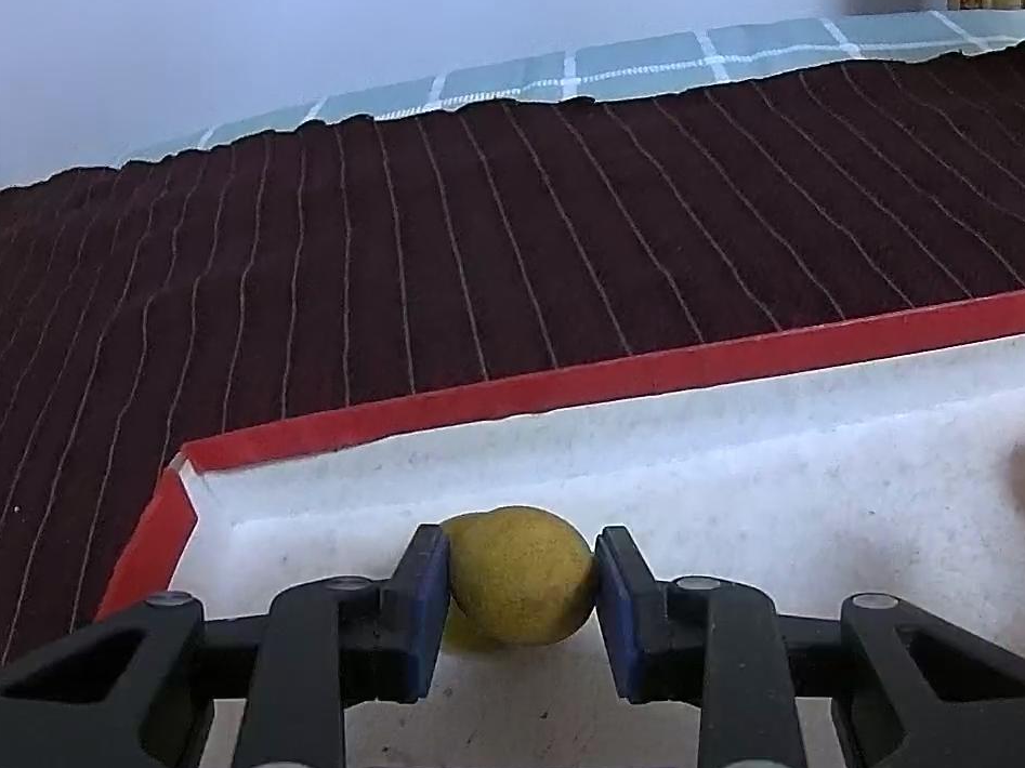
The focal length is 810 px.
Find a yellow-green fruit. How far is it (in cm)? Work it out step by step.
Position in the image: (520, 574)
Edge pixels: (512, 505), (535, 646)
Size in pixels = sqrt((535 - 512)^2 + (646 - 505)^2) = 143 px
Real size ≈ 2.6 cm
Distance from the camera = focal length * real size / size in pixels = 810 * 2.6 / 143 = 14.7 cm
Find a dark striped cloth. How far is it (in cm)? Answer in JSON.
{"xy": [312, 279], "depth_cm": 34.7}
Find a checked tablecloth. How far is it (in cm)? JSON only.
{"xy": [635, 66], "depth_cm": 48.4}
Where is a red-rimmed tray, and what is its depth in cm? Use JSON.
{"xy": [635, 375], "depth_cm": 21.1}
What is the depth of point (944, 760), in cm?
5.9
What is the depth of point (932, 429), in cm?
20.9
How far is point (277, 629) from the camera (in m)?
0.088
